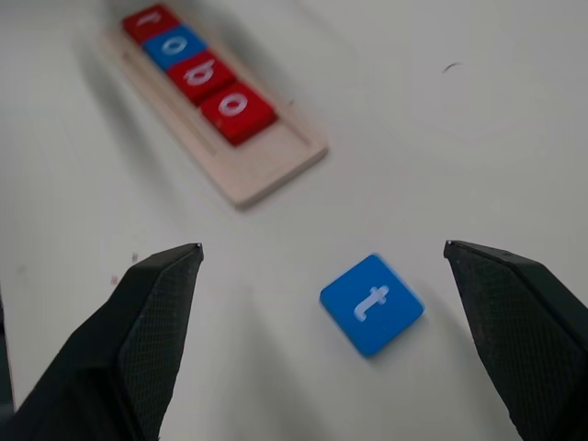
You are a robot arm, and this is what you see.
> which one is more distant the spot at (128, 310) or the spot at (142, 218)
Reply in plain English.
Looking at the spot at (128, 310) and the spot at (142, 218), the one further back is the spot at (142, 218).
> Check whether the spot at (425, 308) lies at a greater depth than the spot at (112, 322). Return a boolean.
true
> Tell me how far it is between the spot at (112, 322) and the spot at (142, 218). [inches] A rough figure will do. Reply in plain English.
The 3D distance between the spot at (112, 322) and the spot at (142, 218) comes to 5 inches.
> What distance separates the spot at (148, 236) from the camera, in inches? A rough figure will do. Reply in plain English.
Looking through the camera, the spot at (148, 236) is about 7 inches away.
